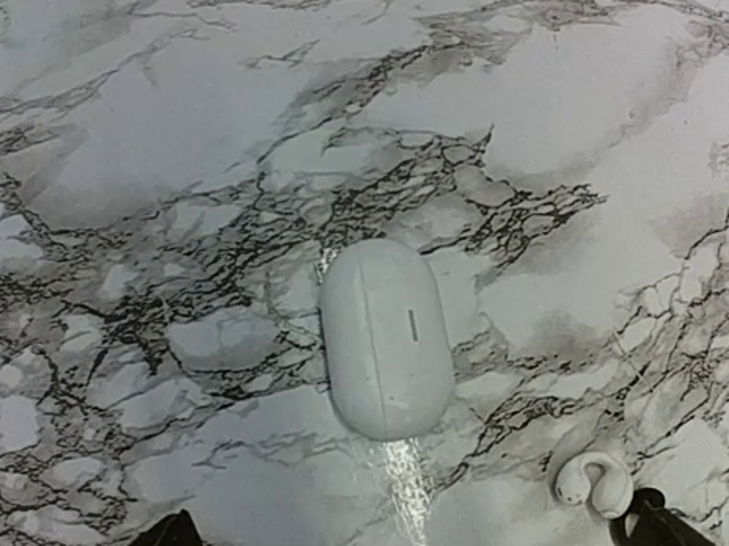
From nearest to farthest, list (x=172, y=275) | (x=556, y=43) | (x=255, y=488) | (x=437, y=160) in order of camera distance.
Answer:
1. (x=255, y=488)
2. (x=172, y=275)
3. (x=437, y=160)
4. (x=556, y=43)

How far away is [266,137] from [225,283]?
6.4 cm

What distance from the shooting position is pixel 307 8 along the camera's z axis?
237 mm

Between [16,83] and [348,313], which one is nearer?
[348,313]

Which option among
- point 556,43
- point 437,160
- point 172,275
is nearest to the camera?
point 172,275

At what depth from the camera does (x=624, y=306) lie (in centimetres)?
19.4

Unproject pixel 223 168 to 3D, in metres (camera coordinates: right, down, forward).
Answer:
(-0.057, -0.041, 0.205)

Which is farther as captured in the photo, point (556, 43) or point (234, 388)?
point (556, 43)

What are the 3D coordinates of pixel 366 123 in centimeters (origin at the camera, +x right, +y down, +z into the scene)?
(0.0, -6.2, 21.5)

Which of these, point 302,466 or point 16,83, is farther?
point 16,83

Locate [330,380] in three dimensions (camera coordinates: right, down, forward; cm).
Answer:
(-1.1, 3.5, 17.2)

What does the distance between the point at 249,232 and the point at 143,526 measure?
114 millimetres

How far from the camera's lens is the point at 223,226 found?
7.75 inches

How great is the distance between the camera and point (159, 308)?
0.185m

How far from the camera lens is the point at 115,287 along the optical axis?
187 millimetres

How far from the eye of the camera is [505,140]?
8.54 inches

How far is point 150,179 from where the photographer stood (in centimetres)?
20.2

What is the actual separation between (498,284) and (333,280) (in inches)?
2.47

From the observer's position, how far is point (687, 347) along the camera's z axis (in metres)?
0.190

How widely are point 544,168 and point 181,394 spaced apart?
6.67 inches

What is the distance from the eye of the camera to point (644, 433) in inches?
6.98

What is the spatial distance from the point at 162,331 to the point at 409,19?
181 mm

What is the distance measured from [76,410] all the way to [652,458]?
0.711ft
